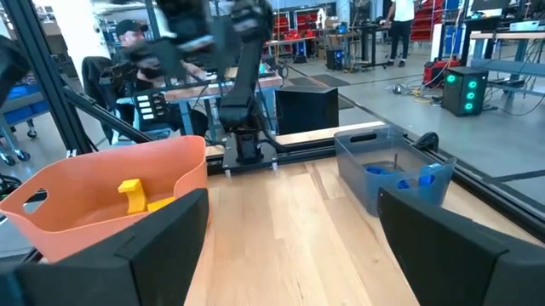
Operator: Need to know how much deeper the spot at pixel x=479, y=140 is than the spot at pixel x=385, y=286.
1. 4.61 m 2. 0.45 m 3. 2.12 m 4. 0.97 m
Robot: 3
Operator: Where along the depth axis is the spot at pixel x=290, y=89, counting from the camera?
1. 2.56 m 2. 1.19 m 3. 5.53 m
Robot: 1
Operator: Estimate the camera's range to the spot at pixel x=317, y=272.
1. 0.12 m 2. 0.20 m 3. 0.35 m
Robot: 3
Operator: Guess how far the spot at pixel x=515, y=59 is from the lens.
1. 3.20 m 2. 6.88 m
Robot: 1
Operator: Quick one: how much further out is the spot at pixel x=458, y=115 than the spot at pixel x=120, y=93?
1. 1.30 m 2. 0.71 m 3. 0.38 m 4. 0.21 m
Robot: 1
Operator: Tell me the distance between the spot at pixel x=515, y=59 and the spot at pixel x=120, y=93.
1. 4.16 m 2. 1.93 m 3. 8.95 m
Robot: 1
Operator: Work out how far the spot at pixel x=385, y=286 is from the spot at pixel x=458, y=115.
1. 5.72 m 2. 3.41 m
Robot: 2
